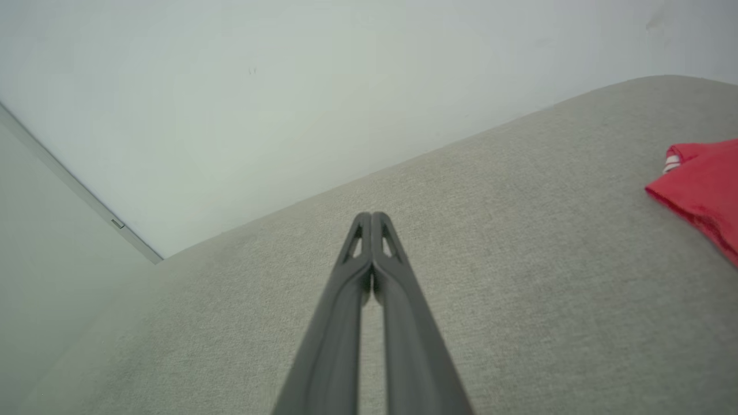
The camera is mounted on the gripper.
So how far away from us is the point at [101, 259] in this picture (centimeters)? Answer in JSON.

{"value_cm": 80.0}

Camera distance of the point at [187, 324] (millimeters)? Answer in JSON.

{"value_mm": 352}

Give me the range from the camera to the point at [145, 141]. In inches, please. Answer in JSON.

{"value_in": 28.1}

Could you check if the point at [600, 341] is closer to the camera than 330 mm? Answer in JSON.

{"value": true}

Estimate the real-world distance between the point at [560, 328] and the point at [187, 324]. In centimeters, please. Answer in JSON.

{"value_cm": 39.8}

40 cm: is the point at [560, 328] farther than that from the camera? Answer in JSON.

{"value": false}

